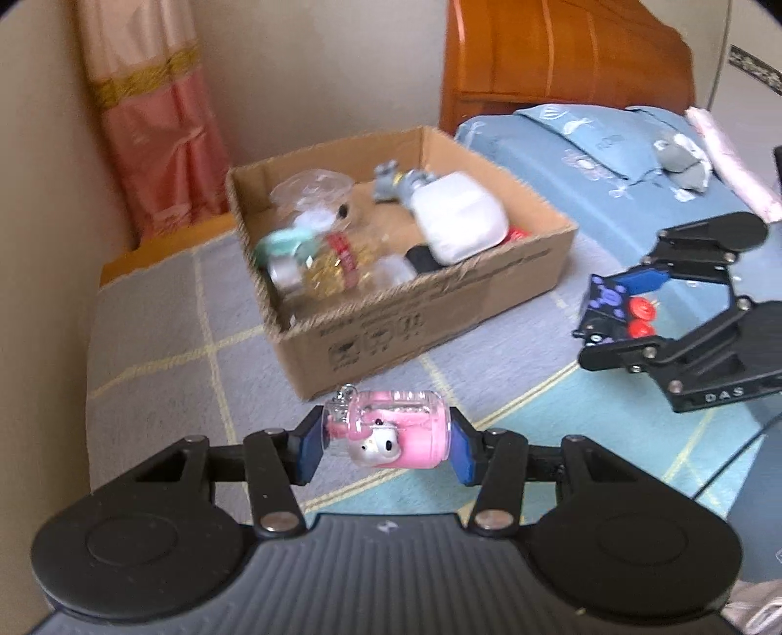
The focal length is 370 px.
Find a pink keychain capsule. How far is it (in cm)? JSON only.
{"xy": [381, 428], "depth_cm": 12.7}
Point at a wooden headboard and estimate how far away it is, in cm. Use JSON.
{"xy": [511, 53], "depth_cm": 81.0}
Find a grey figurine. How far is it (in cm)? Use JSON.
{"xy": [392, 183], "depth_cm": 35.6}
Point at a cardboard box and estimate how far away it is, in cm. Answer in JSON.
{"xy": [365, 336], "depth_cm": 22.4}
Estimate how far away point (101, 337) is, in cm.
27.4
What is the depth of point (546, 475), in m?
0.094
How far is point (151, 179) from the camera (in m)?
0.580
